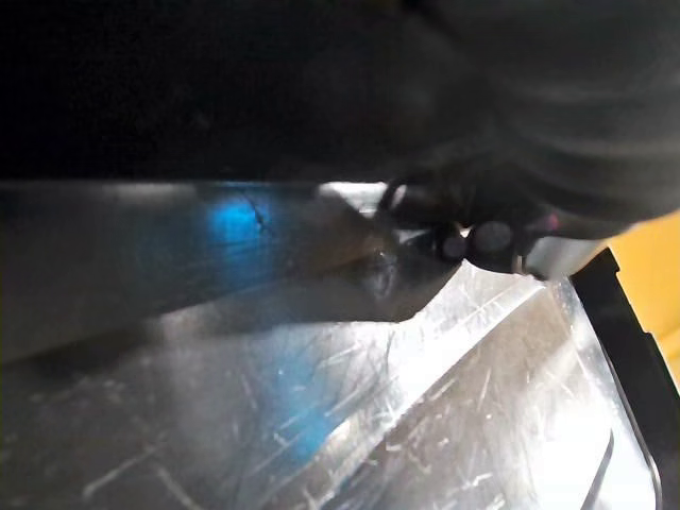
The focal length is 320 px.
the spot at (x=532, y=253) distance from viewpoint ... 2.6 inches
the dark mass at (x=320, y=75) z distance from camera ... 2.0 inches
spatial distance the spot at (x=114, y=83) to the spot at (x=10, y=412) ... 1.5 inches
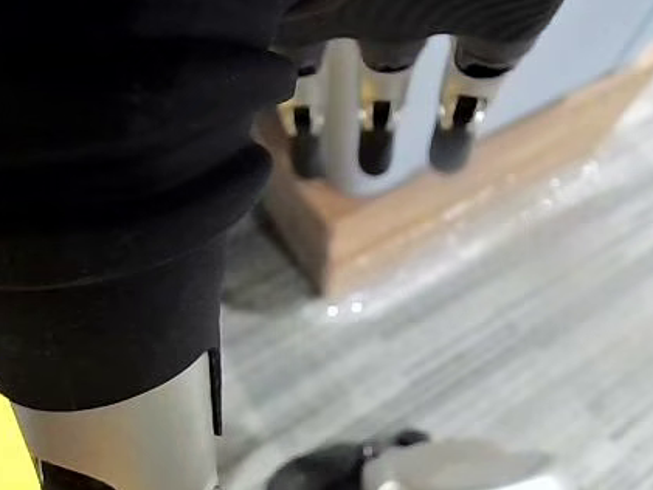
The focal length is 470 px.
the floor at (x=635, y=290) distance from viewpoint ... 25.0 inches
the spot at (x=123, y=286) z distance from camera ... 2.6 inches
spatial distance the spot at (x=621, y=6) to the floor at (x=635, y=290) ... 14.9 inches
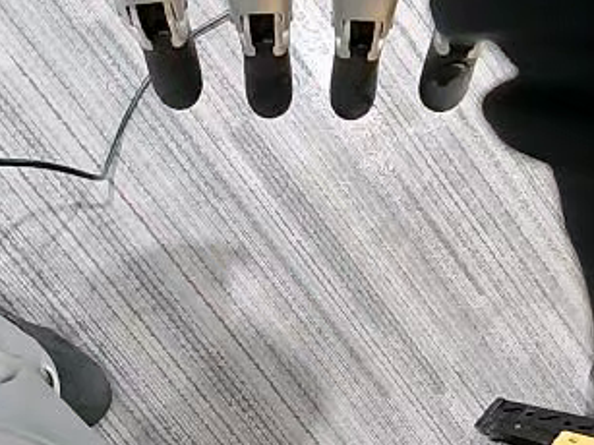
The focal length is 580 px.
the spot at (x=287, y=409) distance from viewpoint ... 24.2 inches
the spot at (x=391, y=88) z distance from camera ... 27.6 inches
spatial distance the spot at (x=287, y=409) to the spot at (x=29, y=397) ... 16.4 inches
